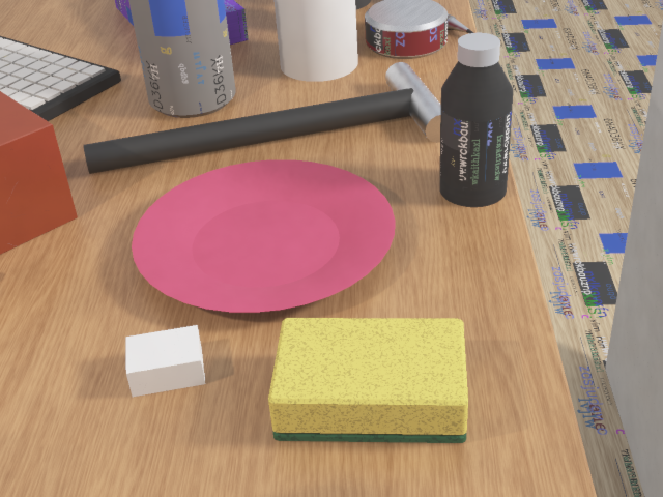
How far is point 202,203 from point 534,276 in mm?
258

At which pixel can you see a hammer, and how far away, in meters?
[276,125], 0.785 meters

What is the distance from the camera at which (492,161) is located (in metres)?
0.68

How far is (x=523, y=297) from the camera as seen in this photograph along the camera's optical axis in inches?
24.15

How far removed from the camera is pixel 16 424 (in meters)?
0.55

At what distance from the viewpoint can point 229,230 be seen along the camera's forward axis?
2.263ft

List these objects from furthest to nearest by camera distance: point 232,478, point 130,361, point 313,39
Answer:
point 313,39 → point 130,361 → point 232,478

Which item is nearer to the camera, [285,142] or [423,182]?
[423,182]

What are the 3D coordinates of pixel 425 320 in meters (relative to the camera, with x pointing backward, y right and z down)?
(-0.550, 0.056, 0.043)

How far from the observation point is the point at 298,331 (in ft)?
1.80

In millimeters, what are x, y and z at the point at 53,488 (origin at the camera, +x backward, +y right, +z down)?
(-507, -152, 132)

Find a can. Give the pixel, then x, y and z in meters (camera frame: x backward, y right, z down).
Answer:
[406,28], at (-0.902, 0.074, -0.217)

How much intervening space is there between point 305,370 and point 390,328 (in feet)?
0.20

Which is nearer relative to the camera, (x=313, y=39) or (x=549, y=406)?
(x=549, y=406)

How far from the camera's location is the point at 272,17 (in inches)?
40.53

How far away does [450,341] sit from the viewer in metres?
0.53

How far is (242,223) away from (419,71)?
0.30m

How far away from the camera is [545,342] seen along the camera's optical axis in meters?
0.58

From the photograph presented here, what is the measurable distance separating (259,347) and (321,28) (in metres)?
0.39

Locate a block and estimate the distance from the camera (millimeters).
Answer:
(164, 360), 554 millimeters
